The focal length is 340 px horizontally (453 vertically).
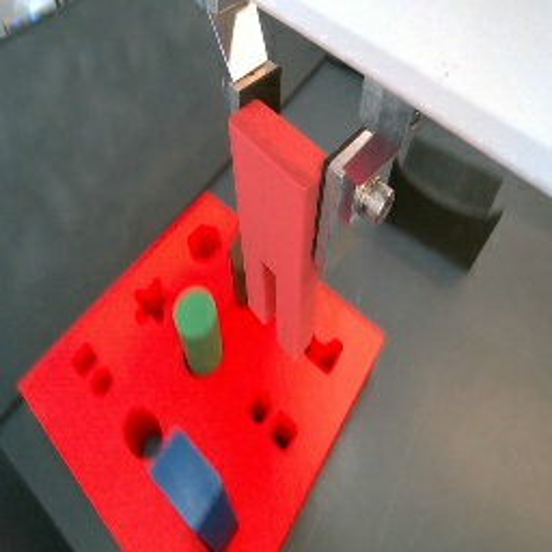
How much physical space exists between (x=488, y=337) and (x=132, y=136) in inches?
17.27

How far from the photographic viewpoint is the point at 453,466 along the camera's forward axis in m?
0.305

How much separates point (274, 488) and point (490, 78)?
0.790 ft

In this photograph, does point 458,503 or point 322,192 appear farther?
point 458,503

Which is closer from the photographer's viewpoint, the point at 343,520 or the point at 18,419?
the point at 343,520

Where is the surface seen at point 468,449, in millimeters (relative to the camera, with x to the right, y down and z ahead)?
(185, 120, 311)

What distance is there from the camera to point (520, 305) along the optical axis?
0.382m

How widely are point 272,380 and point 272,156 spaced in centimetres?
19.4

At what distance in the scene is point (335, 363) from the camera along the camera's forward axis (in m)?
0.318

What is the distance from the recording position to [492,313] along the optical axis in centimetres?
37.8

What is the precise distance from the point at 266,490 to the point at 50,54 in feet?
1.265

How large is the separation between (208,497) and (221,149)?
1.267 feet

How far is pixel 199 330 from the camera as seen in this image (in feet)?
0.832

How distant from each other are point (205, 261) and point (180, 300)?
0.085m

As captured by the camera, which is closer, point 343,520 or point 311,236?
point 311,236

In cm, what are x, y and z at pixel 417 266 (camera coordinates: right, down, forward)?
(17.9, -1.1, 40.7)

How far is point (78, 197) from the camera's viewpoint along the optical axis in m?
0.363

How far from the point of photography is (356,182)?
0.106m

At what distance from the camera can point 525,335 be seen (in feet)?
1.198

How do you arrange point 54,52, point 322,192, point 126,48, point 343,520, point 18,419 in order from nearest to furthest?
point 322,192 < point 343,520 < point 18,419 < point 54,52 < point 126,48

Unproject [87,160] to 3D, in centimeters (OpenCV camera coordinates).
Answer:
(-20.1, -9.7, 36.9)

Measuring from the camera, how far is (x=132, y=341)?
305 mm

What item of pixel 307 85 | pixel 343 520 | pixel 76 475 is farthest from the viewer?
pixel 307 85
